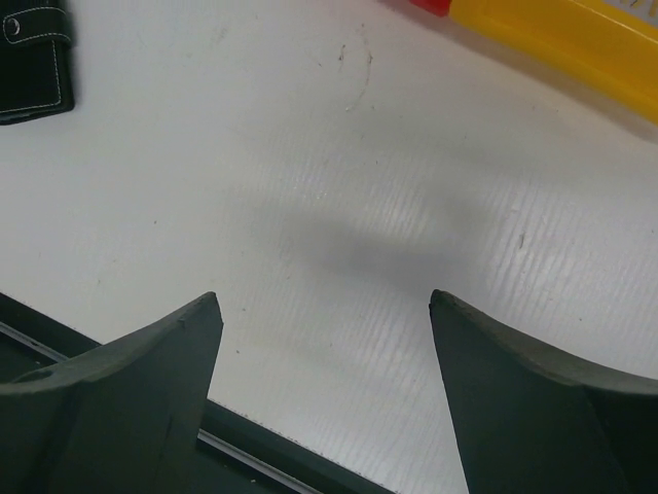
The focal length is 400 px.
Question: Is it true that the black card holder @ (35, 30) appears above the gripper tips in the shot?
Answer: Yes.

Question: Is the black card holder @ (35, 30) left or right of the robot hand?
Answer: It's left for the black card holder @ (35, 30).

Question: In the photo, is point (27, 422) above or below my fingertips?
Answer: In the photo, point (27, 422) is below the fingertips.

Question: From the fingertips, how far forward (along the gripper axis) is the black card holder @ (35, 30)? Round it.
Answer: It's 0.19 m.

